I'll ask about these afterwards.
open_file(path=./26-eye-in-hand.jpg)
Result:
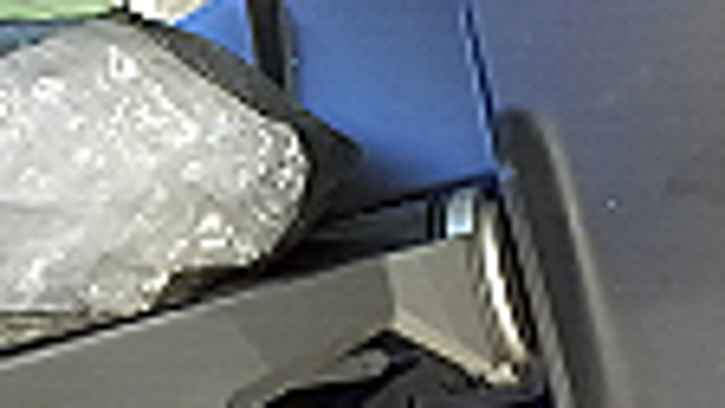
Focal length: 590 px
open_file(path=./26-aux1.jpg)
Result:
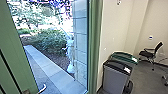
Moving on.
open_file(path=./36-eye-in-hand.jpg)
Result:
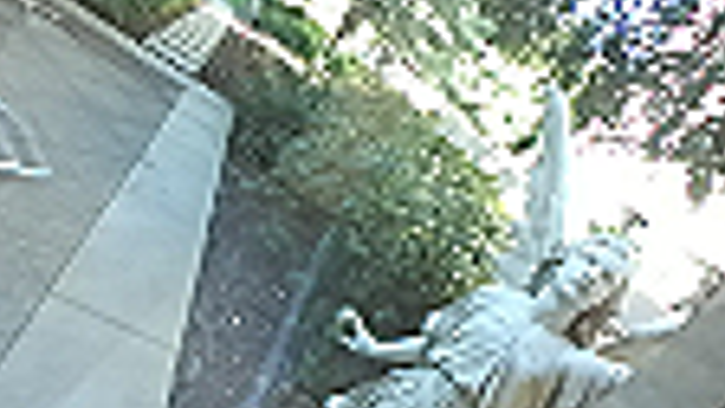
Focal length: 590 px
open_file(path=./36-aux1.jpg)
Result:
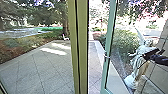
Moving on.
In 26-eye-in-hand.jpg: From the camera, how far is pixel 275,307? approx. 189 mm
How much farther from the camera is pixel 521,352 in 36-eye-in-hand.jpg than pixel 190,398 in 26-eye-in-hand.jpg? 752 mm
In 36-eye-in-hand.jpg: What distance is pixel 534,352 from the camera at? approx. 908 mm
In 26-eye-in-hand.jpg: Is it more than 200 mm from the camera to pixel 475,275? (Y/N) Y
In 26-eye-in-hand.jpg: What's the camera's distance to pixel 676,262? approx. 334 mm
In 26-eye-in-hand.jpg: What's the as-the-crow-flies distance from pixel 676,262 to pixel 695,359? approx. 55 mm
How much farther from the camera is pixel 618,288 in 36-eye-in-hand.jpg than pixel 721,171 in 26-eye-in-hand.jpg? 517 mm
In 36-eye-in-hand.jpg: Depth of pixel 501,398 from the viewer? approx. 931 mm
